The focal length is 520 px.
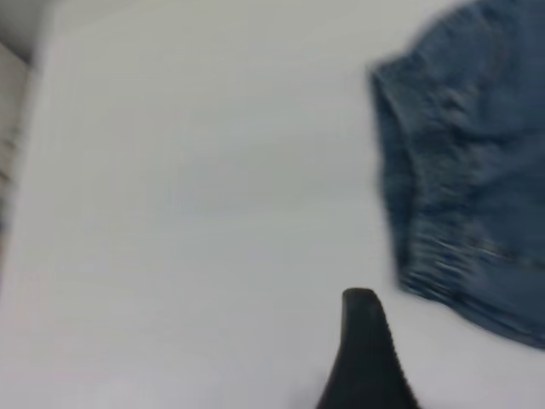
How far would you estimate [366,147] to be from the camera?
49.8 centimetres

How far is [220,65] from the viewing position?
562 millimetres

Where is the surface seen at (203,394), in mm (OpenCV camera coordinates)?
(-64, 158, 451)

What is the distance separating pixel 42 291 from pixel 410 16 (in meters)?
0.460

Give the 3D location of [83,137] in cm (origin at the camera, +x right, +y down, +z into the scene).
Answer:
(-21.0, -7.9, 56.7)

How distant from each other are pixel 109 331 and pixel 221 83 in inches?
10.77

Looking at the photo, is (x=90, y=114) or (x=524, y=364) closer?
(x=524, y=364)

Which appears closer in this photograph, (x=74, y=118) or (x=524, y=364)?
(x=524, y=364)

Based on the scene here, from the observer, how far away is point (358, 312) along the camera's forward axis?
0.113m

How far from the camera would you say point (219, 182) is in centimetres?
51.5

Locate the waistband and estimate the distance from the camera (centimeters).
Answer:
(426, 222), 43.7 centimeters

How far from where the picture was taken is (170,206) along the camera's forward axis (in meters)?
0.517

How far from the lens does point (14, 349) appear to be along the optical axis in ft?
1.639

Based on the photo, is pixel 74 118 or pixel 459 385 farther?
pixel 74 118

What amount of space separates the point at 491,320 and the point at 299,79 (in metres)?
0.293

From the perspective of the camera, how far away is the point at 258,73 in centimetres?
54.9

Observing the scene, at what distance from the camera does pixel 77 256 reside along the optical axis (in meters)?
0.520

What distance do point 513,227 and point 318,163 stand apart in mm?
179
